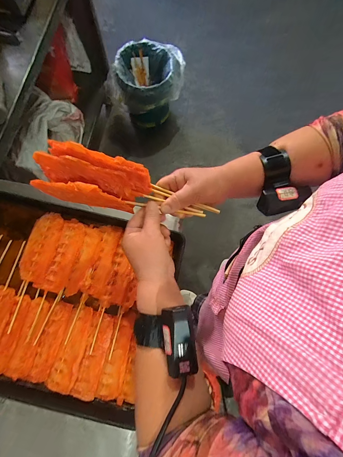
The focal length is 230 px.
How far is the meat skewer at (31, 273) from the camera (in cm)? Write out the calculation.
Opposite edges: (35, 223), (10, 331)
Physical size ≈ 26.2 cm
Apparent size = sqrt((35 - 10)^2 + (331 - 223)^2) = 111 px
Distance = focal length * physical size / apparent size = 230 * 26.2 / 111 = 54.3 cm
